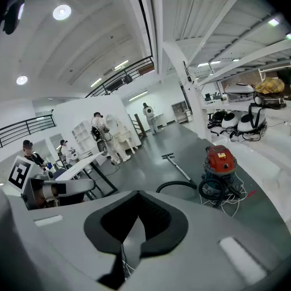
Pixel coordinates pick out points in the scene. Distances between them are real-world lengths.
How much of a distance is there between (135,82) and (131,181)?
14.848 feet

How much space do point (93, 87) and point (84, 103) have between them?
7.784 ft

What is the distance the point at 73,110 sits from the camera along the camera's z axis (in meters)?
2.625

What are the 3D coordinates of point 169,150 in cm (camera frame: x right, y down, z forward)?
(57.0, 12.9, 205.0)

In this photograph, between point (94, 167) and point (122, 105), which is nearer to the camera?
point (94, 167)

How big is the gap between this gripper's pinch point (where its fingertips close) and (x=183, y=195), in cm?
105.8

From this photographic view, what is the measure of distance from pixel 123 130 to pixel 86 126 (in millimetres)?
1531

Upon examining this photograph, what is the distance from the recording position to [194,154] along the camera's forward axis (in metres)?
1.508

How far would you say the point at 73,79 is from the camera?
3341mm

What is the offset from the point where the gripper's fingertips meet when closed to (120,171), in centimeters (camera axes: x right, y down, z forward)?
(-60.4, 60.0, 195.6)

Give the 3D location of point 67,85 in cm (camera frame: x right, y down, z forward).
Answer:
(-449.6, -361.5, 332.6)

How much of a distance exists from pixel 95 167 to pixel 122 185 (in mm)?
644

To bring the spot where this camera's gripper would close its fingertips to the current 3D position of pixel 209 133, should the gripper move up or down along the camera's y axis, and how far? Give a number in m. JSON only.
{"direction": "up", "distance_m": 0.337}

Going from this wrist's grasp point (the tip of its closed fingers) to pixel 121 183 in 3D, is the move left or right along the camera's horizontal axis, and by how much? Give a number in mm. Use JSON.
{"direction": "left", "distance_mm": 462}

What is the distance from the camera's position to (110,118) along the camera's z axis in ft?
9.017

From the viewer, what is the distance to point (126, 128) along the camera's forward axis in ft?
9.508

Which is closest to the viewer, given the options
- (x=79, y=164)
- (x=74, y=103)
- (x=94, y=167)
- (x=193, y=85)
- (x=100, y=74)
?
(x=79, y=164)

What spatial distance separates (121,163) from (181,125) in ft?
9.842

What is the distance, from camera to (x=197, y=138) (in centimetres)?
196.2

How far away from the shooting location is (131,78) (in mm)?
3635

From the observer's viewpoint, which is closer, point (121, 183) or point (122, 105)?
point (121, 183)

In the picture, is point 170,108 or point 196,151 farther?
point 170,108

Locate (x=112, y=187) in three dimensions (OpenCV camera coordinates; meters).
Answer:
(-0.559, 0.727, 1.337)

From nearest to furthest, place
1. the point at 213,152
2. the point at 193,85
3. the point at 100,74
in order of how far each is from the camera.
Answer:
the point at 213,152 → the point at 193,85 → the point at 100,74

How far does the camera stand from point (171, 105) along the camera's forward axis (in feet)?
15.492

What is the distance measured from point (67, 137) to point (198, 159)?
4604mm

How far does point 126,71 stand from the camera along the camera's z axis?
11.395ft
